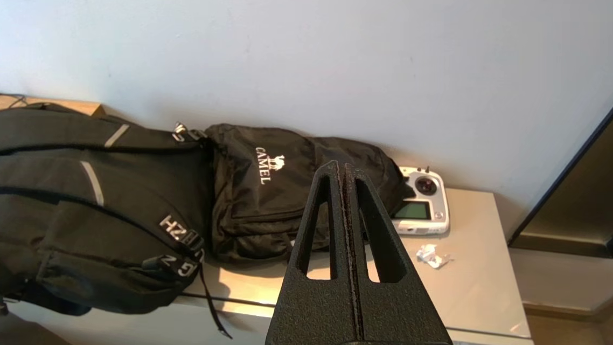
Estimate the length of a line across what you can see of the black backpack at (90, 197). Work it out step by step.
True size ≈ 30.2 cm
Opposite edges: (90, 117), (90, 307)
Size in pixels = 307 - 117 = 190 px
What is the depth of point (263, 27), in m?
0.586
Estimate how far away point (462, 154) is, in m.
0.744
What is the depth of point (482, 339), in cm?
58.4
